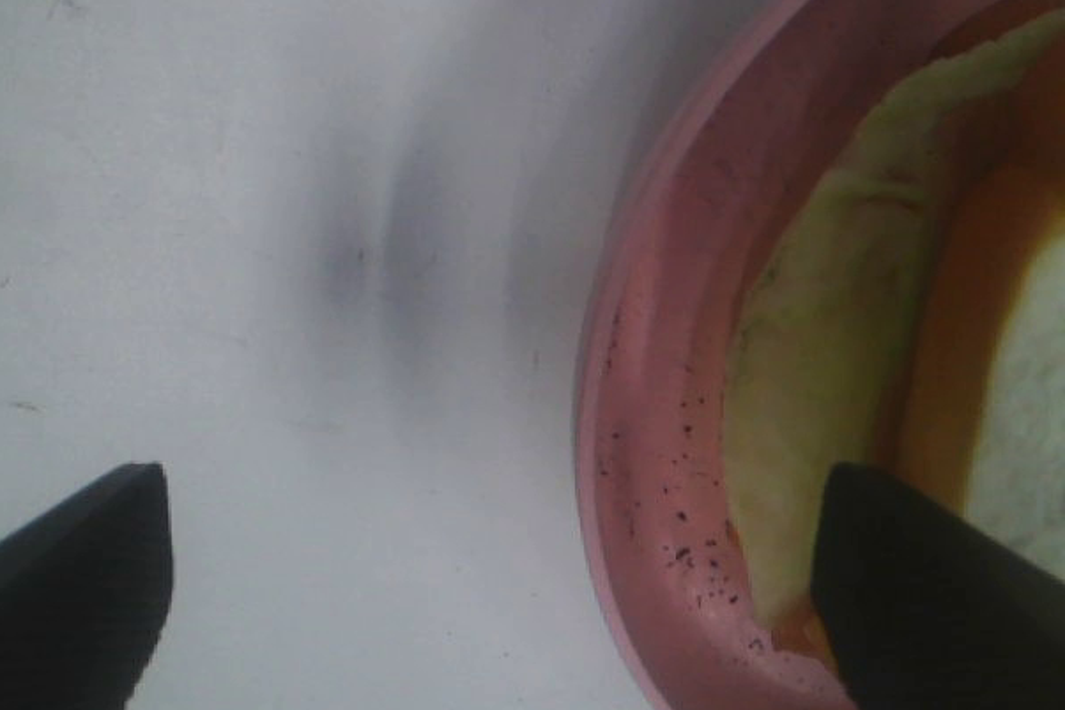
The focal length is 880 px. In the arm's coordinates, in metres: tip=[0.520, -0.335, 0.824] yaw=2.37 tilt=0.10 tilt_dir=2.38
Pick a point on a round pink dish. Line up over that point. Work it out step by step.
Round pink dish: at (736, 163)
Spot straight below the gripper: (458, 323)
Gap right in the picture ≈ 0.055 m
Gap up in the picture ≈ 0.035 m
Picture right, in the arm's axes = (cos(yaw), sin(yaw)) = (cos(2.37), sin(2.37)) = (-0.717, 0.697)
Picture up, in the arm's axes = (-sin(yaw), cos(yaw)) = (-0.697, -0.717)
Move = gap right × picture right + gap up × picture up = 0.055 × (-0.717, 0.697) + 0.035 × (-0.697, -0.717) = (-0.064, 0.013) m
Target = tip + move = (0.520, -0.335) + (-0.064, 0.013) = (0.456, -0.322) m
Length of the move = √((-0.064)² + 0.013²) = 0.065 m
Lined up already (within 0.02 m)? 0.065 ≥ 0.02, so no
